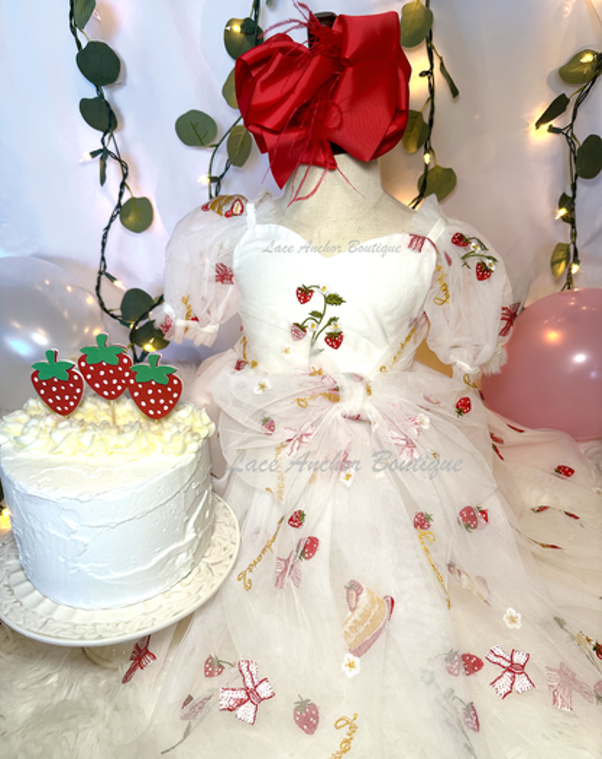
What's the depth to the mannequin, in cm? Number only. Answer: 83.6
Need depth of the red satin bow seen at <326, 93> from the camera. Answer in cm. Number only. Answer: 80.0
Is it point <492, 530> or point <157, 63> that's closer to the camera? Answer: point <492, 530>
